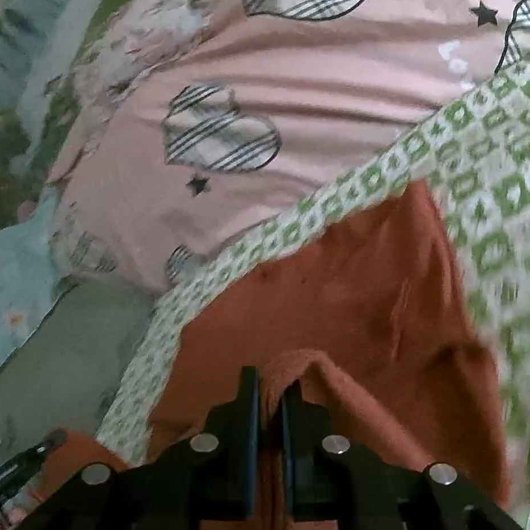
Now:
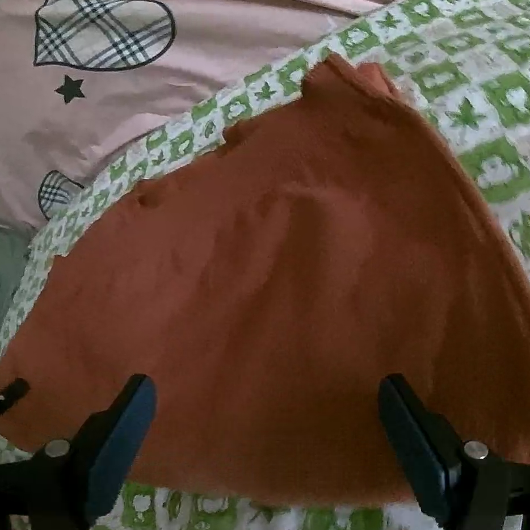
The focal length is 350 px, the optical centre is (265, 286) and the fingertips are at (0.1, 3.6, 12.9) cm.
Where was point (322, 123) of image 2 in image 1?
[387, 227]
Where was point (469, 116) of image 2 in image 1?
[481, 215]
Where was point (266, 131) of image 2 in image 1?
[353, 231]
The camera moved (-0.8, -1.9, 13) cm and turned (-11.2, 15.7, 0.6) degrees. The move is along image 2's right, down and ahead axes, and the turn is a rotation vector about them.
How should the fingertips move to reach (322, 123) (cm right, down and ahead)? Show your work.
Match in image 1: (387, 227)
Lens distortion: too large to triangulate
Estimated depth ≈ 22.6 cm
Right of the camera ≈ 4.0 cm
Down from the camera ≈ -11.5 cm
From the fingertips = (right, down, depth) - fingertips = (4.0, -11.5, 22.6) - (0.1, 3.6, 12.9) = (3.9, -15.1, 9.7) cm
Between the fingers? no
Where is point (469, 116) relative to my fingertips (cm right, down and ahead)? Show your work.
Match in image 1: (481, 215)
Lens distortion: large, but it has little effect on this depth
Corrected for the turn = (481, 215) rotated by (11.2, -15.7, -0.6) degrees = (372, 151)
Parallax in x = 372 - 469 = -97 px
Pixels from centre = 372 - 265 = 107 px
Depth = (focal length * move right - pixels from centre * move ahead) / parallax = (350 * (-0.8) - 107 * 13) / (-97) = (-280 - 1391) / (-97) = -1671 / (-97) = 17.2 cm
Right of the camera ≈ 12.7 cm
Down from the camera ≈ -10.6 cm
From the fingertips = (right, down, depth) - fingertips = (12.7, -10.6, 17.2) - (0.1, 3.6, 12.9) = (12.6, -14.2, 4.3) cm
Between the fingers? no
